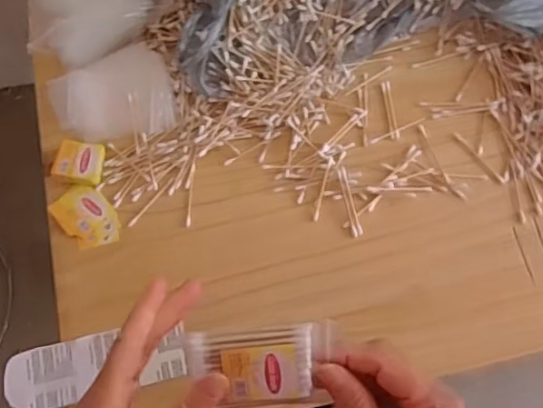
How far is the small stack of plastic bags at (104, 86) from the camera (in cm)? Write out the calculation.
Endpoints: (56, 120), (170, 77)
Physical size ≈ 13.6 cm
Size in the image = √((170 − 56)² + (120 − 77)²) = 122 px
Focal length ≈ 580 px
Distance from the camera = focal length × physical size / size in the image = 580 × 13.6 / 122 = 64.7 cm
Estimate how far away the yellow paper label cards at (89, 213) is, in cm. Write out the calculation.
Endpoints: (68, 188), (114, 242)
Physical size ≈ 7.5 cm
Size in the image = √((114 − 68)² + (242 − 188)²) = 71 px
Distance from the camera = focal length × physical size / size in the image = 580 × 7.5 / 71 = 61.3 cm
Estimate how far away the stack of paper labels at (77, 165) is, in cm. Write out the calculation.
Endpoints: (54, 157), (103, 165)
Physical size ≈ 5.3 cm
Size in the image = √((103 − 54)² + (165 − 157)²) = 50 px
Distance from the camera = focal length × physical size / size in the image = 580 × 5.3 / 50 = 61.5 cm
